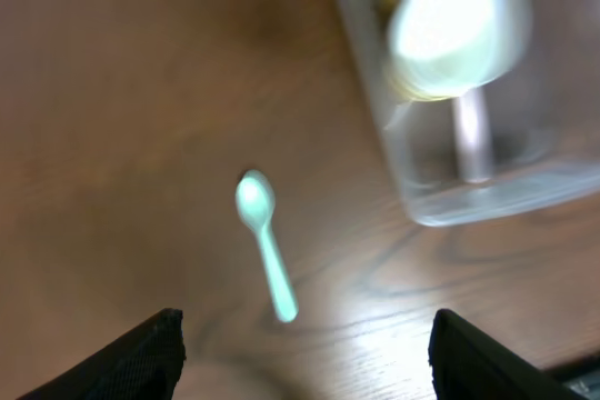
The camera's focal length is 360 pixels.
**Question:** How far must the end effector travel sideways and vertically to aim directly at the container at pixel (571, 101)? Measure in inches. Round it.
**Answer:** 11 to the right / 0 up

